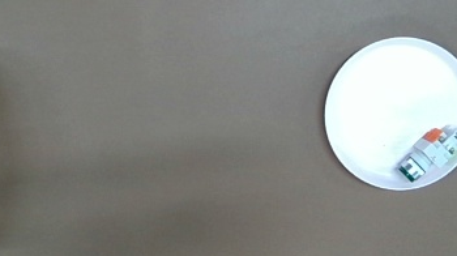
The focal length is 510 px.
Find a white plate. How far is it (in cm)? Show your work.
Position in the image: (402, 88)
Endpoints: (402, 38), (402, 190)
Apparent size = 190 − 38 = 152 px
True size ≈ 18.4 cm
Depth = focal length × true size / apparent size = 510 × 18.4 / 152 = 61.7 cm
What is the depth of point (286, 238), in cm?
63.9
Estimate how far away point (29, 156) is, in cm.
63.8
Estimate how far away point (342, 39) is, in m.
0.618
